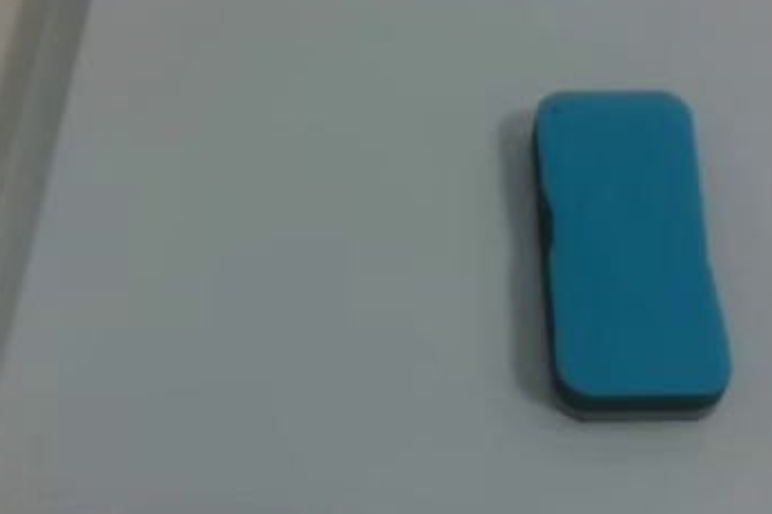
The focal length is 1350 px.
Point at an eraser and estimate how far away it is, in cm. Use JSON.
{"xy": [630, 259], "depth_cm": 35.0}
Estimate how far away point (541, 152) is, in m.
0.370
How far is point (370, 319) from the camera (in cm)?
37.0
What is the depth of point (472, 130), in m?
0.409
